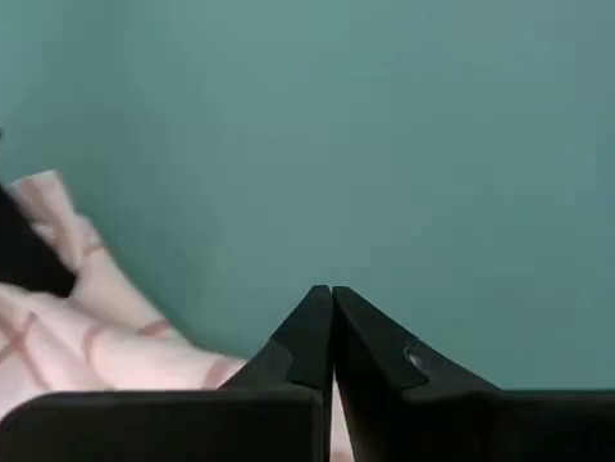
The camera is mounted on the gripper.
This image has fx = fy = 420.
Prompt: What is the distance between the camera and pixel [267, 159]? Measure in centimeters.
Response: 24.3cm

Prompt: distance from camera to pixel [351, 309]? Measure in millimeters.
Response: 90mm

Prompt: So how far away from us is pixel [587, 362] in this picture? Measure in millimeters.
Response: 196mm

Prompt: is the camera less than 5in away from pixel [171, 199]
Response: no

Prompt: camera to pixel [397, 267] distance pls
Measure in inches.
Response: 8.6in

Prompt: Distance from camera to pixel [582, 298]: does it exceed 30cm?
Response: no

